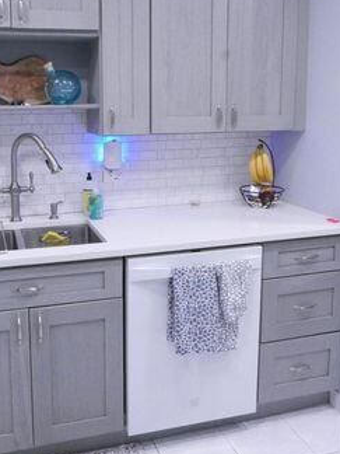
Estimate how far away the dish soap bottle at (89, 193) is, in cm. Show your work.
Edges: (92, 174), (83, 212)
Actual size ≈ 20.4 cm
Size in pixels = √((92 - 83)² + (212 - 174)²) = 39 px
Focal length ≈ 460 px
Distance = focal length × actual size / size in pixels = 460 × 20.4 / 39 = 240.6 cm
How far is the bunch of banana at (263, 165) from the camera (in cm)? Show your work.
Edges: (261, 140), (261, 186)
Actual size ≈ 25.9 cm
Size in pixels = 186 - 140 = 46 px
Distance = focal length × actual size / size in pixels = 460 × 25.9 / 46 = 259.0 cm
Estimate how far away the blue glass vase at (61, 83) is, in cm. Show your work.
Edges: (51, 62), (51, 104)
Actual size ≈ 20.1 cm
Size in pixels = 104 - 62 = 42 px
Distance = focal length × actual size / size in pixels = 460 × 20.1 / 42 = 220.1 cm
